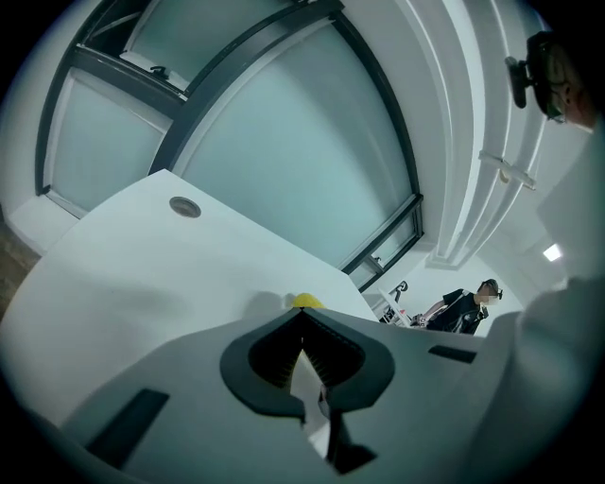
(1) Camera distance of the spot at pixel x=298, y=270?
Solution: about 0.36 metres
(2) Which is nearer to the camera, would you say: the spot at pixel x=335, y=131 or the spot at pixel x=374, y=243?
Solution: the spot at pixel x=335, y=131
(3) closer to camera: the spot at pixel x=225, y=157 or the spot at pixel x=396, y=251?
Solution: the spot at pixel x=225, y=157
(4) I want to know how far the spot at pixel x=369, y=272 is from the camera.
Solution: about 1.81 metres
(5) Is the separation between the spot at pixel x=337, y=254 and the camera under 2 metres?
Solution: yes
